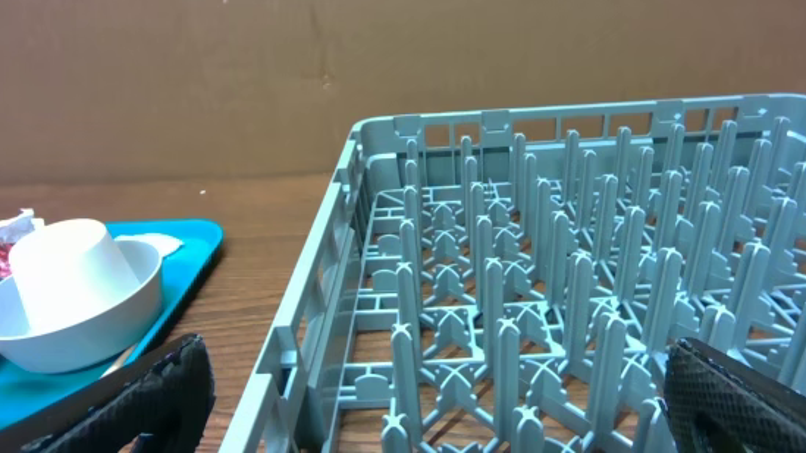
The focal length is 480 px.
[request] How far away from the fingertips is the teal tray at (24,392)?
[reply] 381 mm from the fingertips.
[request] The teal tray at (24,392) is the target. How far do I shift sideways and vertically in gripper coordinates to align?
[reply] Move the gripper 285 mm left and 193 mm down.
